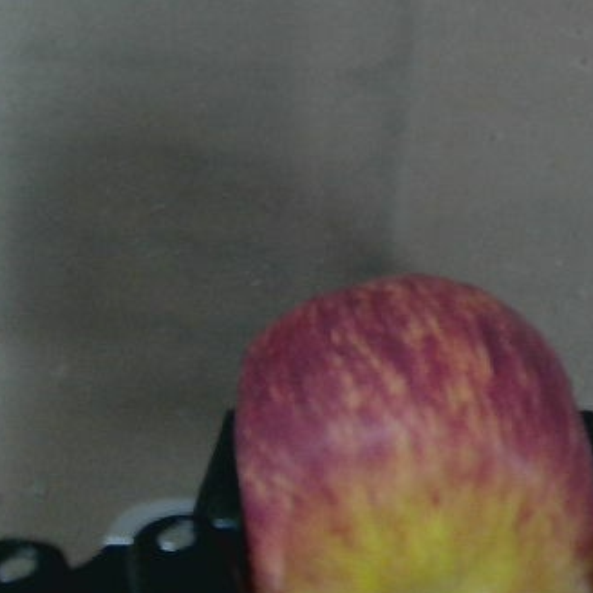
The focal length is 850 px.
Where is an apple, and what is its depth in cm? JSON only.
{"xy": [418, 472], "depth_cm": 11.0}
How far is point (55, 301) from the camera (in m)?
0.183
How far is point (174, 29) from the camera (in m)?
0.169
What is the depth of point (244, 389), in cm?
13.1
